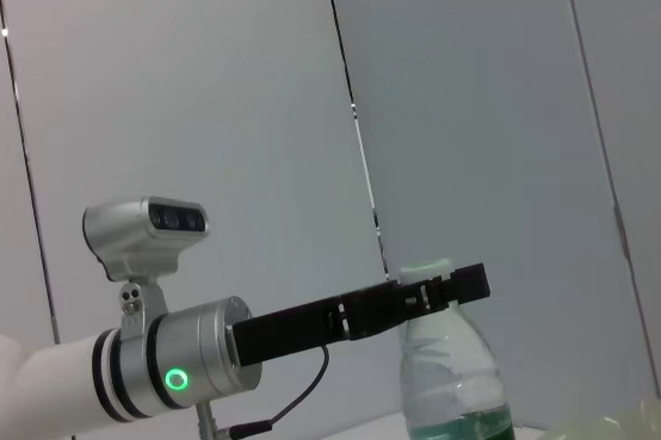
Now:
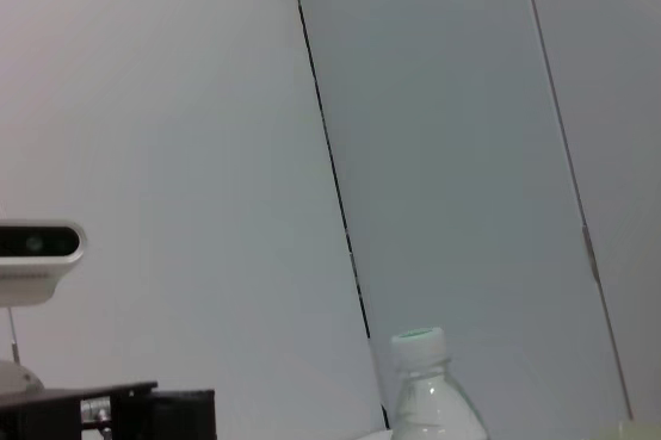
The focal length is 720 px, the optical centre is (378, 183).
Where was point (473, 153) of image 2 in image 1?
[500, 135]
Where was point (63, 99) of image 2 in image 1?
[100, 77]
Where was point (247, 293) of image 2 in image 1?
[275, 271]
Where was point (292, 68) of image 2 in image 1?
[322, 50]
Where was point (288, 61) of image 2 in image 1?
[317, 43]
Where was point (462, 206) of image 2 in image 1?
[488, 188]
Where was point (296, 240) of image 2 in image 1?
[323, 220]
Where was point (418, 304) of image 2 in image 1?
hidden
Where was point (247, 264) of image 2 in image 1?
[275, 242]
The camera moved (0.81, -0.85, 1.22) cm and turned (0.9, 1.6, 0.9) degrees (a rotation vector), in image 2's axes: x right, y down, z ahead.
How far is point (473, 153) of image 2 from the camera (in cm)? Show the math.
Match in image 1: (500, 135)
Lens distortion: small
Without the rotation = (500, 135) rotated by (-0.9, -1.6, -0.9) degrees = (479, 145)
Shift in y = 145 − 153 = -8 px, too small to triangulate
Estimated depth ≈ 73.1 cm
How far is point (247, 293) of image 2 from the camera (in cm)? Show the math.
Match in image 1: (275, 271)
Lens distortion: small
Without the rotation = (275, 271) rotated by (-0.9, -1.6, -0.9) degrees = (256, 285)
Shift in x = 256 − 247 = 9 px, too small to triangulate
Estimated depth ≈ 87.6 cm
